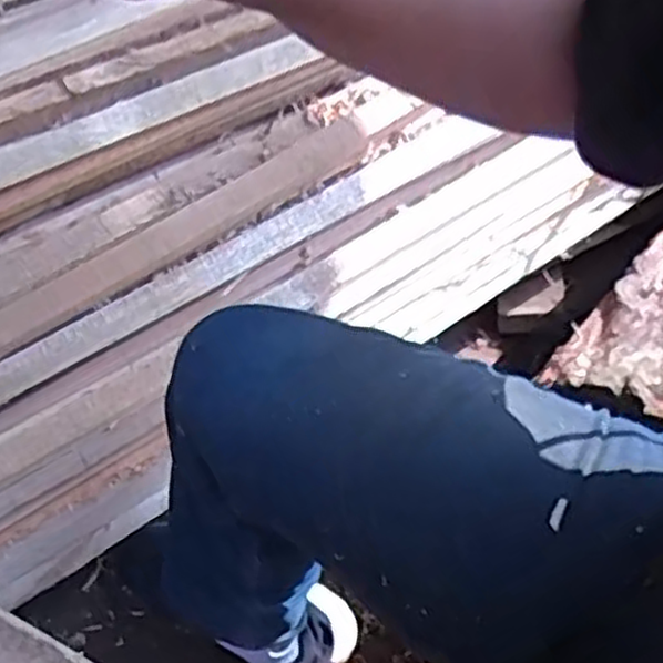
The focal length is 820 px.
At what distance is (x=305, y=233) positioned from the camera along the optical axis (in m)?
0.791

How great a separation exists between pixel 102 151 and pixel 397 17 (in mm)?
367

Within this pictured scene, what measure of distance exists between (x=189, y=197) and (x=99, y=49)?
0.147 m

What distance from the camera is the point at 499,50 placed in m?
0.446

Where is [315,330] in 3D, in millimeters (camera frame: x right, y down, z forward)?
(-12, 3, 489)

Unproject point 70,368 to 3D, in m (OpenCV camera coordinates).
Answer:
(-0.230, 0.033, 0.699)

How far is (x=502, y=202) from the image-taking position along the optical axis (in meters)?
0.924

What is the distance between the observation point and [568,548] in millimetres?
438

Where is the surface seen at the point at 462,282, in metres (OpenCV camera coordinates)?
(0.134, -0.044, 0.952)

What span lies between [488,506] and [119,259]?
16.01 inches

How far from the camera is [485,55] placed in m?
0.448

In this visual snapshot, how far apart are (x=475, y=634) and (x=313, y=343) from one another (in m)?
0.185

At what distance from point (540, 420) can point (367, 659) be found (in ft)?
1.662

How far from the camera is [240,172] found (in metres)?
0.792

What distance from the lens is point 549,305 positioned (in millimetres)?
1183

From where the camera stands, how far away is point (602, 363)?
0.733 meters

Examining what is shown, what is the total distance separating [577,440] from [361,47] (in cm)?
23.2

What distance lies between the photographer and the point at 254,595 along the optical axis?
640 mm

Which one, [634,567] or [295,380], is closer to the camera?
[634,567]
